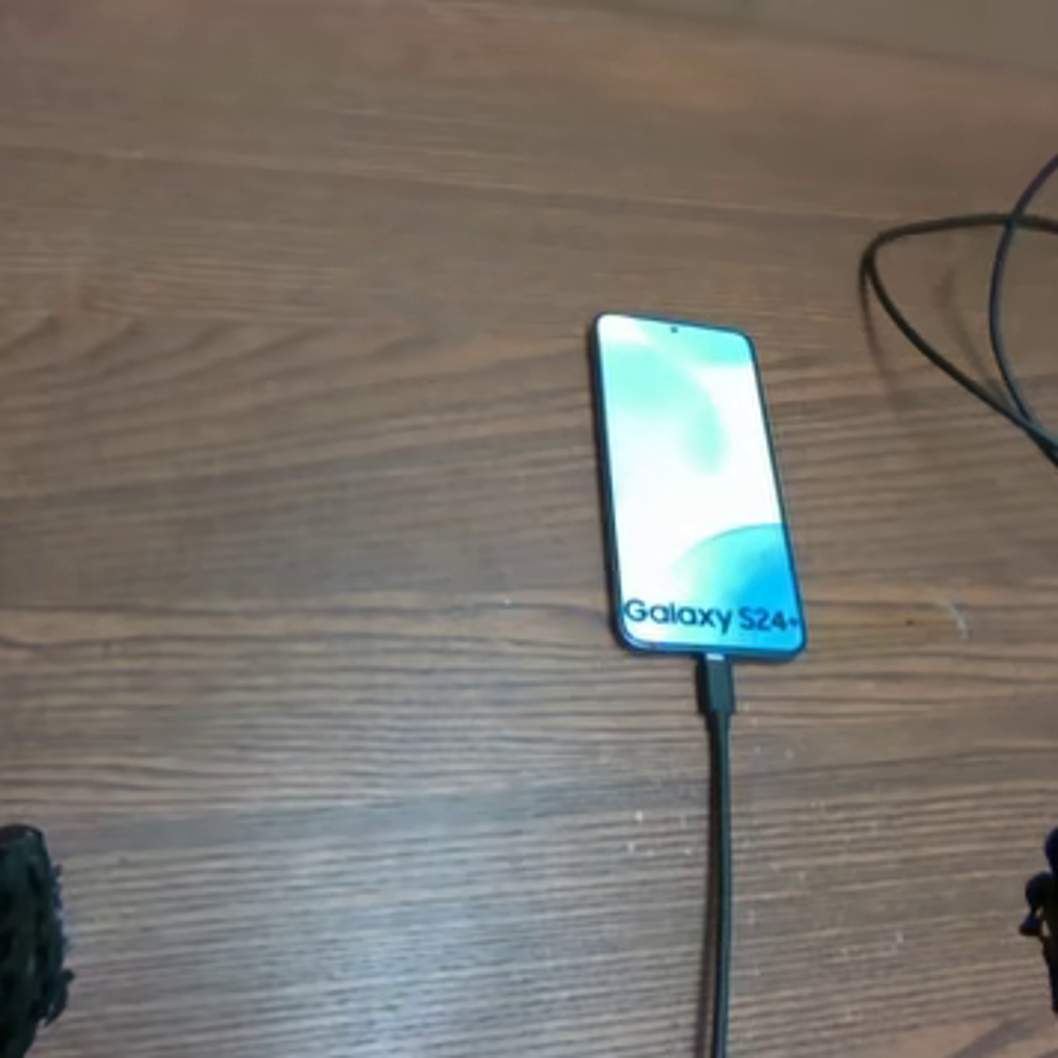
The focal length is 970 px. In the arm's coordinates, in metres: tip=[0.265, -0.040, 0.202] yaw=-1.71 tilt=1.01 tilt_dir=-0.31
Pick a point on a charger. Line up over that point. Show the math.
Charger: pixel (717, 866)
Where the gripper would land: (327, 1024)
Error right in the picture: about 0.124 m
Error up in the picture: about 0.051 m
Picture right, in the arm's axes = (cos(yaw), sin(yaw)) = (cos(-1.71), sin(-1.71)) = (-0.139, -0.990)
Picture up, in the arm's axes = (-sin(yaw), cos(yaw)) = (0.990, -0.139)
Move = error right * picture right + error up * picture up = 0.124 * (-0.139, -0.990) + 0.051 * (0.990, -0.139) = (0.033, -0.130) m
New position = tip + move = (0.265, -0.040) + (0.033, -0.130) = (0.298, -0.170) m
Length of the move = sqrt(0.033^2 + (-0.130)^2) = 0.134 m
Already lined up (within 0.02 m)? 0.134 >= 0.02, so no
